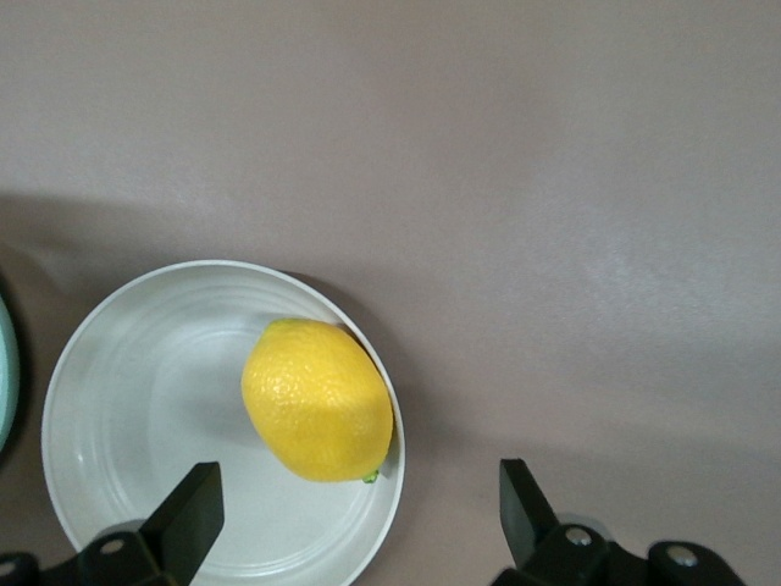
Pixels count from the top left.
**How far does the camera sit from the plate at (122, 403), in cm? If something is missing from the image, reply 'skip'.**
26.6 cm

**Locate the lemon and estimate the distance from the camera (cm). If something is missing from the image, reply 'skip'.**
(319, 401), 20.9 cm

